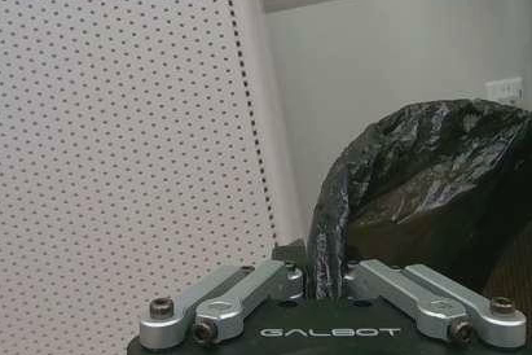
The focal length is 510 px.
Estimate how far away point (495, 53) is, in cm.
120.2
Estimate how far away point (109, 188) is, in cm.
74.4
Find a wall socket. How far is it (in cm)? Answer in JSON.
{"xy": [506, 91], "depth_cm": 120.2}
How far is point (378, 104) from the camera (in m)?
1.239
